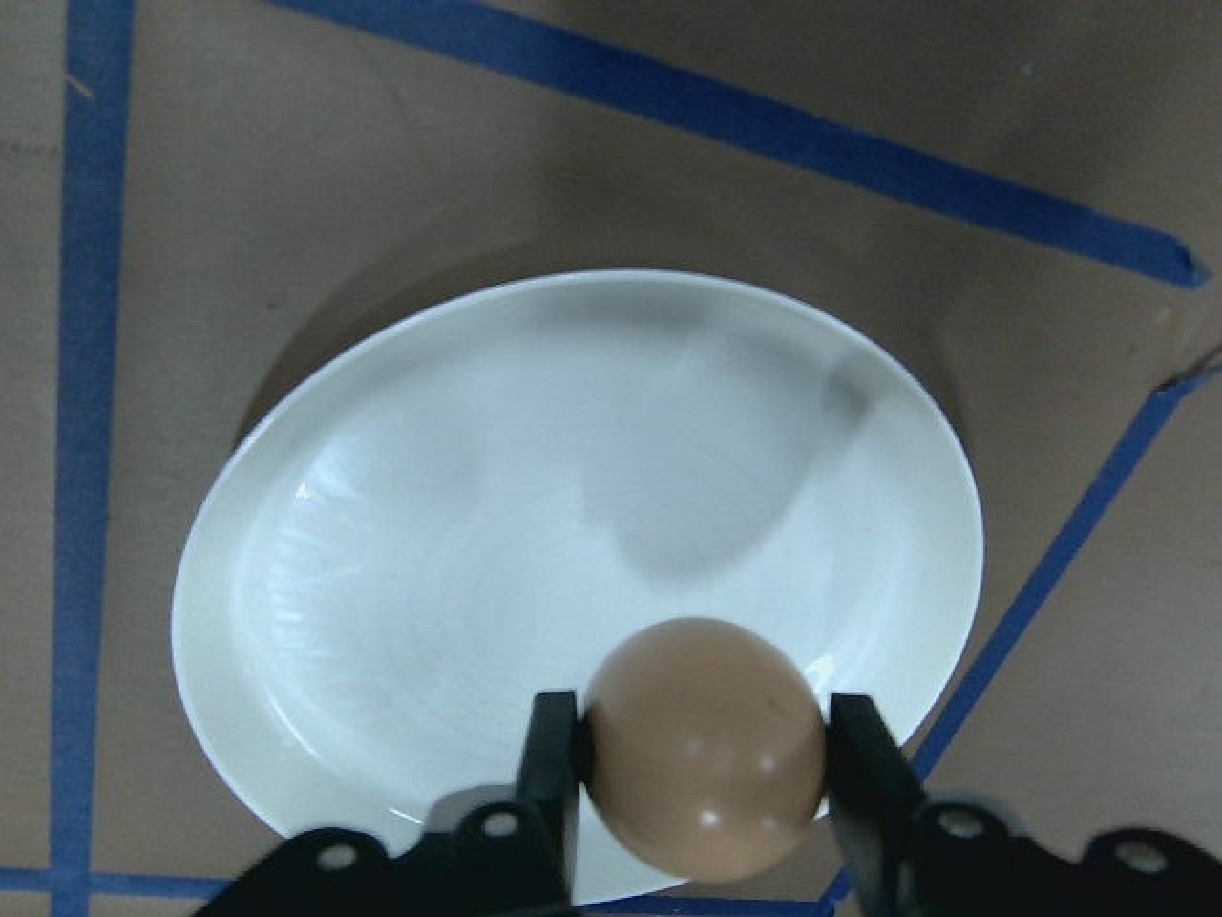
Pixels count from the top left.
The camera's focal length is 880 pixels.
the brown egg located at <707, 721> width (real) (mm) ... 37
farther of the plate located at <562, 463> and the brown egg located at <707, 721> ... plate
